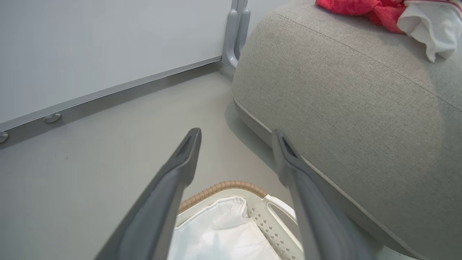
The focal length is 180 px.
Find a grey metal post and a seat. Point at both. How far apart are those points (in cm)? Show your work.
Grey metal post: pixel (236, 32), depth ~ 64.8 cm
Seat: pixel (361, 108), depth ~ 26.0 cm
Offset in the image plane ~ 36.2 cm
Depth offset = 64.8 - 26.0 = 38.8 cm
Distance = sqrt(offset in the image plane**2 + depth offset**2) = sqrt(36.2**2 + 38.8**2) = 53.1 cm
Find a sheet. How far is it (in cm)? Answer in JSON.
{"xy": [219, 235], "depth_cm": 29.3}
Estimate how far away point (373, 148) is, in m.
0.26
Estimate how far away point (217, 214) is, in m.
0.28
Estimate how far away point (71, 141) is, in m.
0.40
